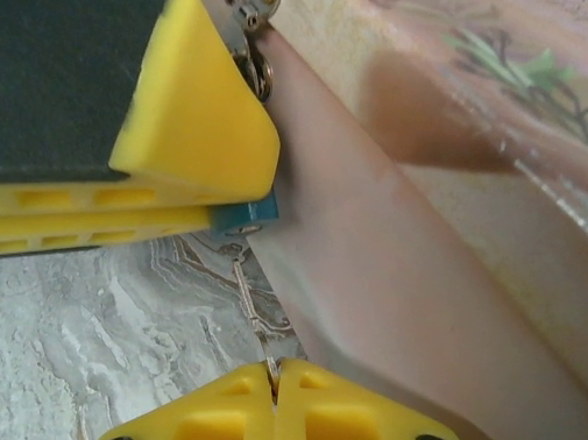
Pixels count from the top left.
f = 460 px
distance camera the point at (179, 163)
2.7 in

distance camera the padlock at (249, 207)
3.8 in

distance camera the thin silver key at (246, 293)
7.1 in

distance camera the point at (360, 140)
3.2 in

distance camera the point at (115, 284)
7.3 in

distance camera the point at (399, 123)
2.7 in

